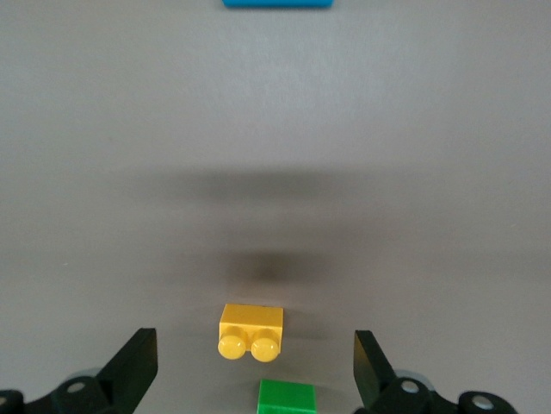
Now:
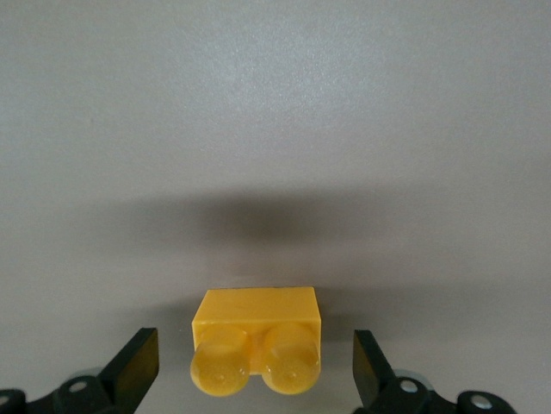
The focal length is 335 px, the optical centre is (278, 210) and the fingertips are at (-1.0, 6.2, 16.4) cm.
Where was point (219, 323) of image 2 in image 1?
[232, 324]
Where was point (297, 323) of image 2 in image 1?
[270, 328]
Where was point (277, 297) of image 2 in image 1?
[263, 312]
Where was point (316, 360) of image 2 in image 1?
[277, 347]
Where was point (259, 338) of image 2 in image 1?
[251, 335]
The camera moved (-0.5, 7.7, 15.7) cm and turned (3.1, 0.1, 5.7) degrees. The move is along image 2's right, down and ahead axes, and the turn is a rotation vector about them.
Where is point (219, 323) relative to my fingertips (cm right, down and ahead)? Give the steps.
Match in image 1: (232, 324)
Lens distortion: small, but the point shifts too little to triangulate reliably
Estimated depth ~ 16.1 cm
Right of the camera = (x - centre x) * depth / focal length = (219 - 278) * 16.1 / 335 = -2.8 cm
Down from the camera = (y - centre y) * depth / focal length = (323 - 210) * 16.1 / 335 = 5.4 cm
Offset = (right, down, depth) - fingertips = (-2.8, 5.4, 16.1) - (-1.0, 6.2, 16.4) = (-1.8, -0.8, -0.3) cm
Would the fingertips close on that exact spot? yes
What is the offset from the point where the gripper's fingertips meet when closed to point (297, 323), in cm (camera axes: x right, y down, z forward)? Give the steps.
Match in image 1: (270, 328)
Lens distortion: small
With the camera's turn undone = (270, 328) rotated by (-3.1, -0.1, -5.7) degrees = (282, 349)
Parallax in y = 349 - 323 = 26 px
Pixels from centre = 349 - 210 = 139 px
Depth = (focal length * move down - pixels from centre * move ahead) / parallax = (335 * 7.7 - 139 * 15.7) / 26 = (2579.5 - 2182.3) / 26 = 397.2 / 26 = 15.3 cm
Right of the camera = (x - centre x) * depth / focal length = (297 - 278) * 15.3 / 335 = 0.9 cm
Down from the camera = (y - centre y) * depth / focal length = (323 - 210) * 15.3 / 335 = 5.2 cm
Offset = (right, down, depth) - fingertips = (0.9, 5.2, 15.3) - (-1.0, 6.2, 16.4) = (1.9, -1.0, -1.1) cm
Would the fingertips close on that exact spot? maybe
